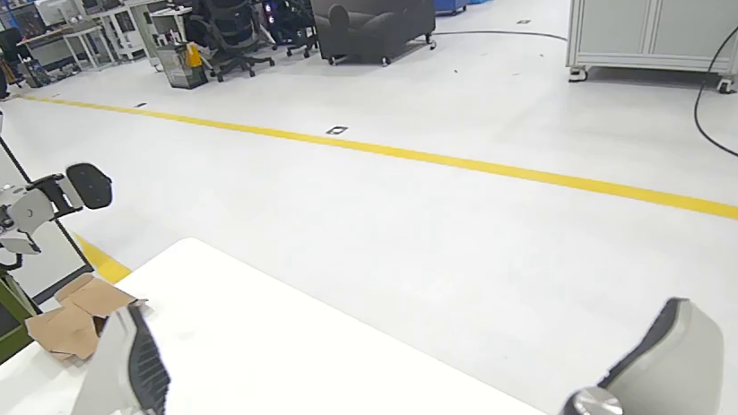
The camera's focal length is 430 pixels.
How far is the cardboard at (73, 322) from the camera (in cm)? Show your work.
Actual size ≈ 13.2 cm
Opposite edges: (47, 350), (110, 284)
Apparent size = √((110 - 47)² + (350 - 284)²) = 91 px
Distance from the camera = focal length × actual size / apparent size = 430 × 13.2 / 91 = 62.4 cm
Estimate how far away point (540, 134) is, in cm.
236.0
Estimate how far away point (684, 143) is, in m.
2.11
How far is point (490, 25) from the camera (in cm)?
420.5
